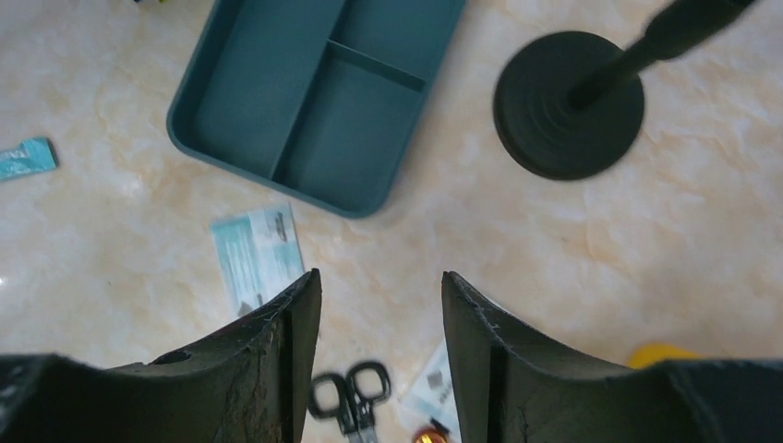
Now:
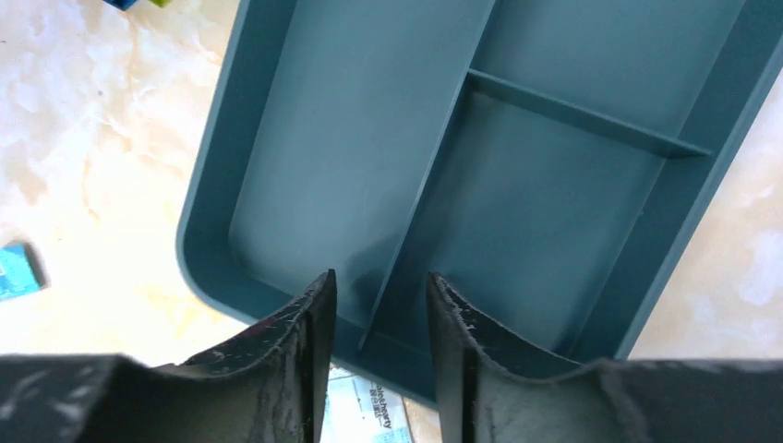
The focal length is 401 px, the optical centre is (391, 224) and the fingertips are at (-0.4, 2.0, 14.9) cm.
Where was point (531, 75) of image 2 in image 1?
[362, 43]
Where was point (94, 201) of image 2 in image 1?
[103, 112]
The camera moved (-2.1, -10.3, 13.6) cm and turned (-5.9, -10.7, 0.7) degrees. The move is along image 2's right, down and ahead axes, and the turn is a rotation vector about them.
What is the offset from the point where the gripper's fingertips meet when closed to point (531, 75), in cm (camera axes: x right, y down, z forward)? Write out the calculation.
Match in image 1: (362, 43)
Lens distortion: small
Without the rotation = (362, 43) rotated by (5.9, 10.7, -0.7) degrees = (435, -10)
Shift in x = 435 − 531 = -96 px
Pixels from centre = 435 − 391 = 44 px
Depth = (focal length × move right − pixels from centre × move ahead) / shift = (401 × (-2.1) − 44 × 13.6) / (-96) = (-842.1 − 598.4) / (-96) = -1440.5 / (-96) = 15.0 cm
Right of the camera = (x − centre x) × depth / focal length = (531 − 391) × 15.0 / 401 = 5.2 cm
Down from the camera = (y − centre y) × depth / focal length = (75 − 224) × 15.0 / 401 = -5.6 cm
From the fingertips = (right, down, depth) − fingertips = (5.2, -5.6, 15.0) − (-0.4, 2.0, 14.9) = (5.6, -7.6, 0.1) cm
Between the fingers? no
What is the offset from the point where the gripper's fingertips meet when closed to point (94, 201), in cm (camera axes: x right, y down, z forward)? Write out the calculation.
Match in image 1: (103, 112)
Lens distortion: small
Without the rotation = (103, 112) rotated by (5.9, 10.7, -0.7) degrees = (196, 84)
Shift in y = 84 − 201 = -117 px
Pixels from centre = 84 − 224 = -140 px
Depth = (focal length × move down − pixels from centre × move ahead) / shift = (401 × (-10.3) − (-140) × 13.6) / (-117) = (-4130.3 − (-1904)) / (-117) = -2226.3 / (-117) = 19.0 cm
Right of the camera ≈ -14.3 cm
Down from the camera ≈ -1.1 cm
From the fingertips = (right, down, depth) − fingertips = (-14.3, -1.1, 19.0) − (-0.4, 2.0, 14.9) = (-13.9, -3.1, 4.1) cm
Between the fingers? no
